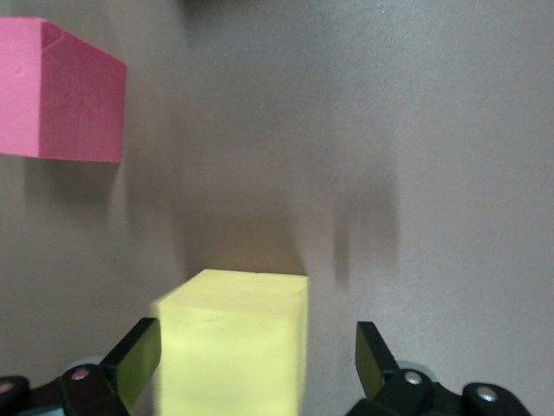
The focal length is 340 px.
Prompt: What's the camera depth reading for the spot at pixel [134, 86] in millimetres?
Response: 200 mm

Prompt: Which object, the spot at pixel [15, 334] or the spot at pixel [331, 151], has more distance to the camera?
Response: The spot at pixel [15, 334]

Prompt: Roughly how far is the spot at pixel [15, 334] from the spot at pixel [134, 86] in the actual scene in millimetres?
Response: 190 mm

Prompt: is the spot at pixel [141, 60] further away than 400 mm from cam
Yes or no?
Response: No

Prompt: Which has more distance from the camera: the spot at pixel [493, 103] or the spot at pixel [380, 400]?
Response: The spot at pixel [493, 103]

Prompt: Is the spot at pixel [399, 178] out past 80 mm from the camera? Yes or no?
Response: Yes

